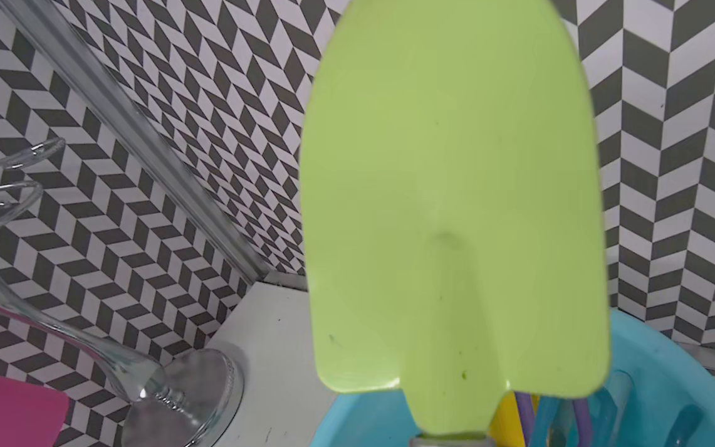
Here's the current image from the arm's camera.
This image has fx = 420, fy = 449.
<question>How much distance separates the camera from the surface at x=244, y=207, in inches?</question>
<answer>I'd estimate 23.4 inches.</answer>
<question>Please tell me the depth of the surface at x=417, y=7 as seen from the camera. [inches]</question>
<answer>About 3.5 inches from the camera.</answer>
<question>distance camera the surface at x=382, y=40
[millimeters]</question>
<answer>About 93 millimeters.</answer>
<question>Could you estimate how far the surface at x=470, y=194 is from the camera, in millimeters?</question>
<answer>It's about 86 millimeters away.</answer>
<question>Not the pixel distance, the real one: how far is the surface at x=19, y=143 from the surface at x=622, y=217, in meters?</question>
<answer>Somewhere around 0.590 meters.</answer>
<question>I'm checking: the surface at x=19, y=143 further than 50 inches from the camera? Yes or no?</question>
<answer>no</answer>
